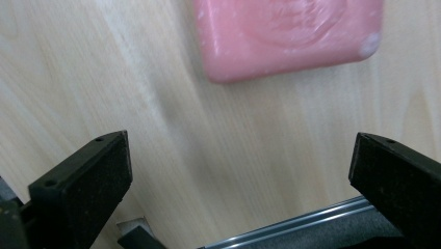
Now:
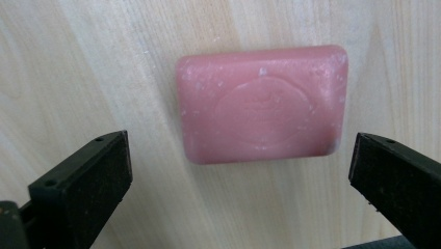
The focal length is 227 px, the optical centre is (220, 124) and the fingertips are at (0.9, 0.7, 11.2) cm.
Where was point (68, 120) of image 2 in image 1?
[71, 60]
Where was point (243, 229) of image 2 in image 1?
[270, 175]
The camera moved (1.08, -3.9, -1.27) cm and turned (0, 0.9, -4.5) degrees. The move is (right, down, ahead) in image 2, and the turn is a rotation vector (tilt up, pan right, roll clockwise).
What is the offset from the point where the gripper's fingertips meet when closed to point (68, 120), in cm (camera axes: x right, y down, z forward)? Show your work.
Same point in image 1: (71, 60)
Lens distortion: small
Without the rotation = (71, 60) rotated by (0, -0.9, 4.5) degrees = (71, 48)
Parallax in y = 48 - 120 = -72 px
Pixels from centre = 48 - 124 = -76 px
Depth = (focal length * move down - pixels from centre * move ahead) / parallax = (227 * (-3.9) - (-76) * (-1.27)) / (-72) = (-885.3 - 96.52) / (-72) = -981.82 / (-72) = 13.6 cm
Right of the camera = (x - centre x) * depth / focal length = (68 - 220) * 13.6 / 227 = -9.1 cm
Down from the camera = (y - centre y) * depth / focal length = (120 - 124) * 13.6 / 227 = -0.2 cm
From the fingertips = (right, down, depth) - fingertips = (-9.1, -0.2, 13.6) - (0.9, 0.7, 11.2) = (-10.0, -0.9, 2.4) cm
Is that point where the fingertips would close? no
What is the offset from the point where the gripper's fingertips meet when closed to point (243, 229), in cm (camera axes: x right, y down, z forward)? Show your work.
Same point in image 1: (270, 175)
Lens distortion: small
Without the rotation = (270, 175) rotated by (0, -0.9, 4.5) degrees = (262, 178)
Parallax in y = 178 - 229 = -51 px
Pixels from centre = 178 - 124 = 54 px
Depth = (focal length * move down - pixels from centre * move ahead) / parallax = (227 * (-3.9) - 54 * (-1.27)) / (-51) = (-885.3 - (-68.58)) / (-51) = -816.72 / (-51) = 16.0 cm
Right of the camera = (x - centre x) * depth / focal length = (243 - 220) * 16.0 / 227 = 1.6 cm
Down from the camera = (y - centre y) * depth / focal length = (229 - 124) * 16.0 / 227 = 7.4 cm
From the fingertips = (right, down, depth) - fingertips = (1.6, 7.4, 16.0) - (0.9, 0.7, 11.2) = (0.7, 6.7, 4.8) cm
Is that point where the fingertips would close? no
